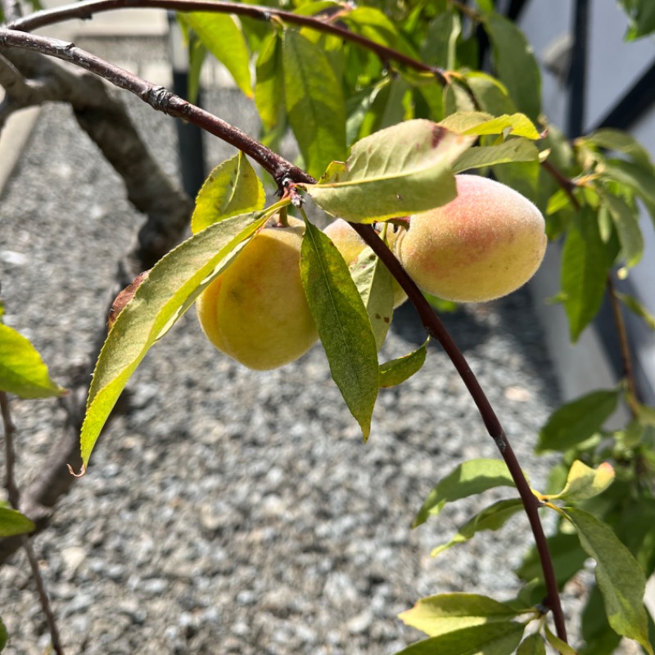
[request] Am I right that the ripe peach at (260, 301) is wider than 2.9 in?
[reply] no
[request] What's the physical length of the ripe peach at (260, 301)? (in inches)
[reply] 2.6
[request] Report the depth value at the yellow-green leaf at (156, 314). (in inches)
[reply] 16.2
